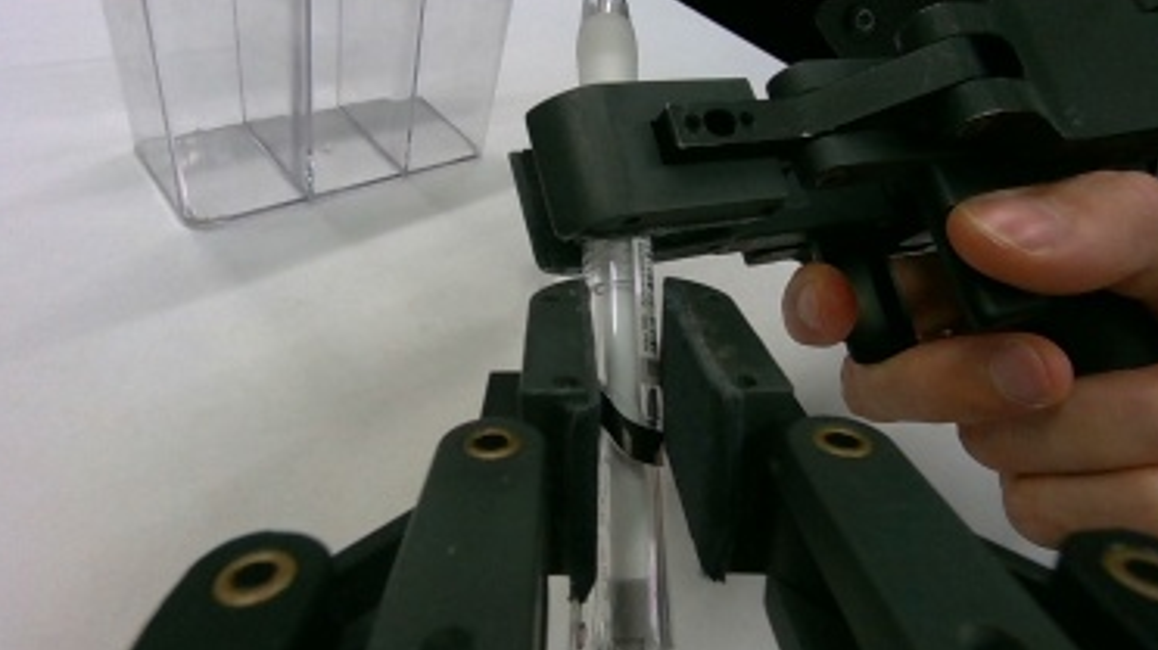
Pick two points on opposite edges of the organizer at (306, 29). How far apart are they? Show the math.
Physical size ≈ 13.1 cm
Opposite edges: (119, 71), (496, 71)
Apparent size = 496 - 119 = 377 px
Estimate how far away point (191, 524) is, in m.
0.161
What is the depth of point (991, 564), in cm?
5.1
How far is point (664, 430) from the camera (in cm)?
9.1
